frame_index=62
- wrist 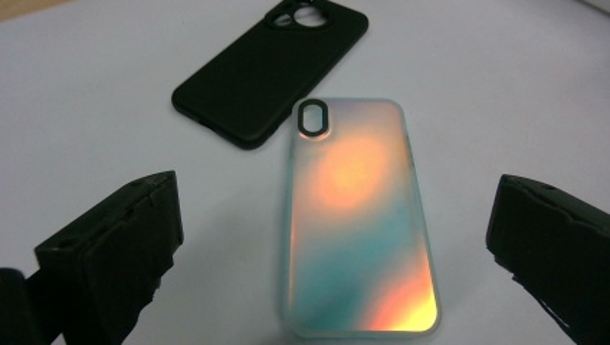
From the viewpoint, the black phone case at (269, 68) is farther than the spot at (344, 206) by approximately 0.048 metres.
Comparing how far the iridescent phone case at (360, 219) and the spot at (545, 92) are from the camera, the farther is the spot at (545, 92).
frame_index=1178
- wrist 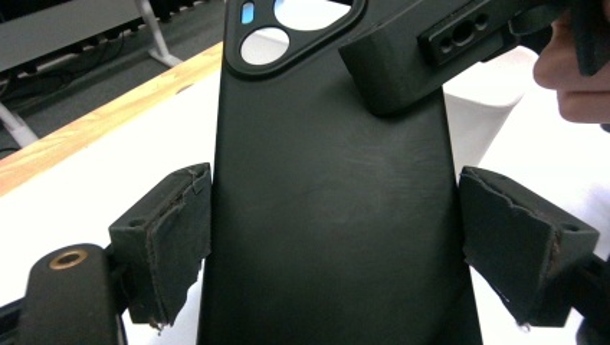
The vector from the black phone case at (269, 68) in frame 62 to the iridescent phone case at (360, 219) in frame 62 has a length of 0.127 metres.
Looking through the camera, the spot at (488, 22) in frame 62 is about 0.275 metres away.
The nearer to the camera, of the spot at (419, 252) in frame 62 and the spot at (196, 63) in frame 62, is the spot at (419, 252) in frame 62.
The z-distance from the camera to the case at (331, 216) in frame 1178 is 0.088 metres.
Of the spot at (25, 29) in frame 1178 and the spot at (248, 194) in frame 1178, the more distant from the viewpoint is the spot at (25, 29) in frame 1178.
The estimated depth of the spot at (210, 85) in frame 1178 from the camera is 0.417 metres.
